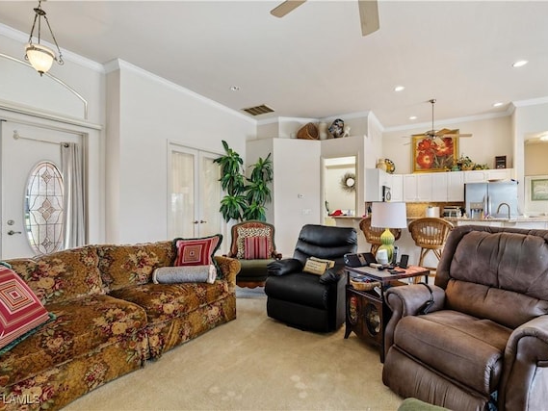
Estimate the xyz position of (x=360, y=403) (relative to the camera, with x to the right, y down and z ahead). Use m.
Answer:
(0.53, 1.22, 1.75)

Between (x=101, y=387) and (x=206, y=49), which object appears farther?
(x=206, y=49)

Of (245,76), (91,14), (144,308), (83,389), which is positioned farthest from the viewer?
(245,76)

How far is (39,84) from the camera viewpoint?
3319 mm

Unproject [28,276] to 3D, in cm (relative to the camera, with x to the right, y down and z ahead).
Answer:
(-178, 52, 215)

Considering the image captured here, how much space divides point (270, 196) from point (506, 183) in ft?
14.8

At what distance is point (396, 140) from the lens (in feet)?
22.9

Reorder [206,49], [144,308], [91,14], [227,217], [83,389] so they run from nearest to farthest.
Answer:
[83,389] → [144,308] → [91,14] → [206,49] → [227,217]

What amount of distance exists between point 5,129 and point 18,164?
0.37 metres

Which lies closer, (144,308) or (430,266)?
(144,308)

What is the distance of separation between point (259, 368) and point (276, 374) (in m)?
0.16

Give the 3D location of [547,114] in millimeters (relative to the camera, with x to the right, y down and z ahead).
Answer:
(5002, -1673, 5118)

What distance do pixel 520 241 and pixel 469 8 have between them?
7.40ft

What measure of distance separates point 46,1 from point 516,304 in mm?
4412

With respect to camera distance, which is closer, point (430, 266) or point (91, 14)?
point (91, 14)

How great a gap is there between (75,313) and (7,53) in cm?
294

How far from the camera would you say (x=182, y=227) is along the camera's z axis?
4.83 m

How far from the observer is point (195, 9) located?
2.75 m

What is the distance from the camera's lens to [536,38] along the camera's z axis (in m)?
3.15

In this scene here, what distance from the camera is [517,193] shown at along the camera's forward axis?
5364mm

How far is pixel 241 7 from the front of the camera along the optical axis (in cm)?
271

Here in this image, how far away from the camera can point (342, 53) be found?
3538mm

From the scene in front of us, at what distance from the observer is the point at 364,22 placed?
202 cm
